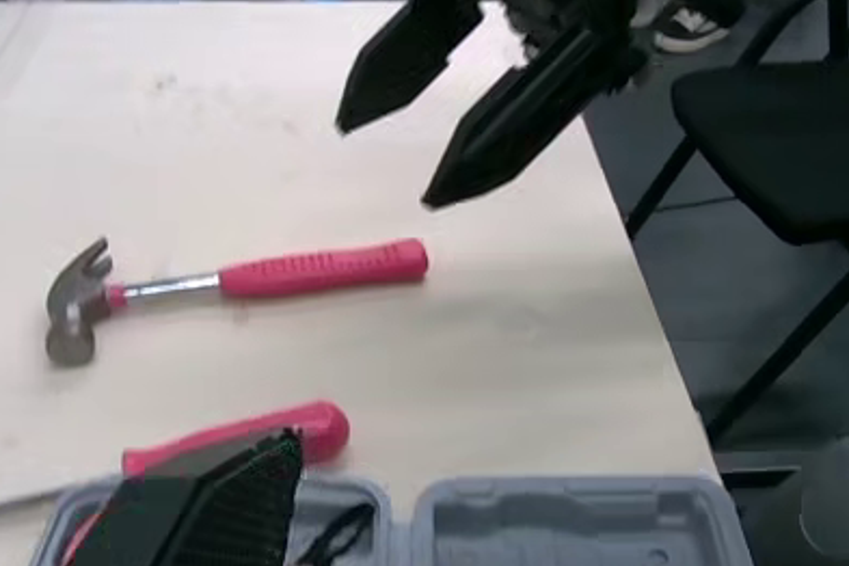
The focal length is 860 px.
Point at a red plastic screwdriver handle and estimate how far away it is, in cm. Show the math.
Pixel: (392, 262)
Endpoints: (221, 282), (425, 258)
Span in pixels = sqrt((425 - 221)**2 + (282 - 258)**2) = 205 px
Real span ~ 9.7 cm
Depth = focal length * real span / span in pixels = 860 * 9.7 / 205 = 40.7 cm
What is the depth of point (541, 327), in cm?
40.5
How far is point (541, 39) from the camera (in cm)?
30.3
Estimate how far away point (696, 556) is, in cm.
30.9
